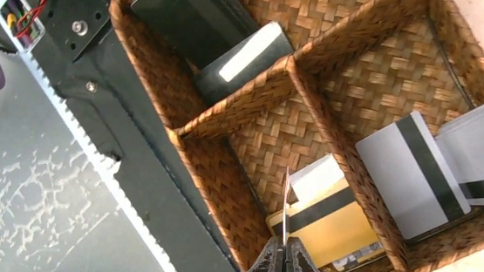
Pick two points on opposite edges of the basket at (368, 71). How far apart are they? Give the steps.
True size ≈ 19.1 cm
Opposite edges: (192, 176), (469, 29)
Size in the image = √((469 − 192)² + (176 − 29)²) = 314 px
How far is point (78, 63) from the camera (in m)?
0.366
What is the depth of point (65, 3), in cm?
35.6
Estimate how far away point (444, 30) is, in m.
0.251
